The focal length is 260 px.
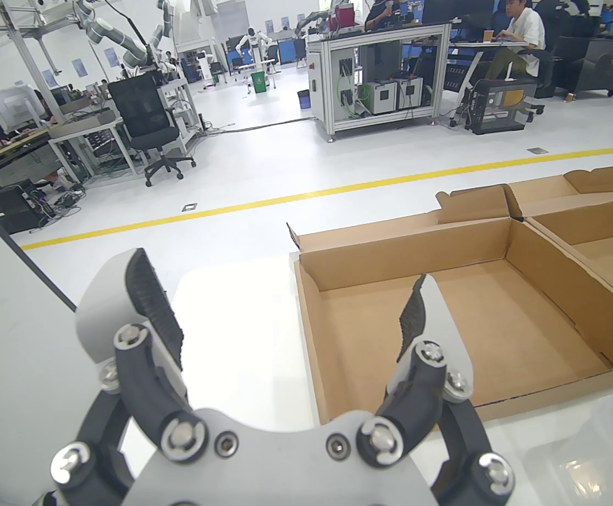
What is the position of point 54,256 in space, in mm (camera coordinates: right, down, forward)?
(-2032, 18, 1867)

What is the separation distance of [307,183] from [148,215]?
55.92 inches

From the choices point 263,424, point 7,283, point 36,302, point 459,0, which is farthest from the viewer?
point 459,0

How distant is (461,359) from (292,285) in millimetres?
348

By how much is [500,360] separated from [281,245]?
56.48 inches

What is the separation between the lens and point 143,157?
3047 mm

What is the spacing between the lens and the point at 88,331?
0.240 ft

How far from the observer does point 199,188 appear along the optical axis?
2.470 meters

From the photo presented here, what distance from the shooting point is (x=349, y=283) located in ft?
1.317

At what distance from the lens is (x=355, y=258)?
0.389 metres

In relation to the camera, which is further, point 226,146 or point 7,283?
point 226,146

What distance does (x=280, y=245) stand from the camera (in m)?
1.671

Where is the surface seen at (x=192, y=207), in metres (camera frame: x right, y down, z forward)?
(-0.982, -0.399, 2.198)

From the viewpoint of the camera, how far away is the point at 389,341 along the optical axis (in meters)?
0.327

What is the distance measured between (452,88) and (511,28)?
2.337 ft

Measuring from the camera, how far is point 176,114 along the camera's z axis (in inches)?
129.10

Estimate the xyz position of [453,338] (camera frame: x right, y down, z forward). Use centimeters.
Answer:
(5.0, 2.9, 9.2)

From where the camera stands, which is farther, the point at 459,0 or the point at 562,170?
the point at 459,0

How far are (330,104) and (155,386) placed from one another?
3.135 metres

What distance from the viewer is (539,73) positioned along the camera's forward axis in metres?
2.617

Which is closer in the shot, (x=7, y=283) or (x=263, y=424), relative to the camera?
(x=263, y=424)

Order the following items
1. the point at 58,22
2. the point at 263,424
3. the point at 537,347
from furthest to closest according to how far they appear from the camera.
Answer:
the point at 58,22
the point at 537,347
the point at 263,424

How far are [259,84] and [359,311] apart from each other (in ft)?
22.366
